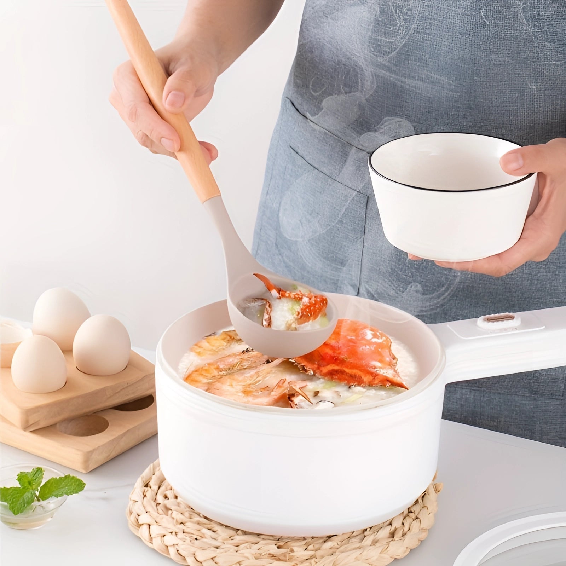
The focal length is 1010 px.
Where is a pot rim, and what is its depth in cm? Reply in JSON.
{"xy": [296, 415], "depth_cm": 66.5}
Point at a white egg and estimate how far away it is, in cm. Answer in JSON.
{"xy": [101, 346], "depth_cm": 86.1}
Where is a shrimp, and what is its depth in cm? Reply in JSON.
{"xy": [225, 368], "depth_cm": 74.7}
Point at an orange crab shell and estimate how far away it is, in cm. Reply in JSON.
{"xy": [354, 357], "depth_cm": 75.1}
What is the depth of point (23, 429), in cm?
81.5
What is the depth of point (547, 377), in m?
0.946
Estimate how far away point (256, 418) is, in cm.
66.8
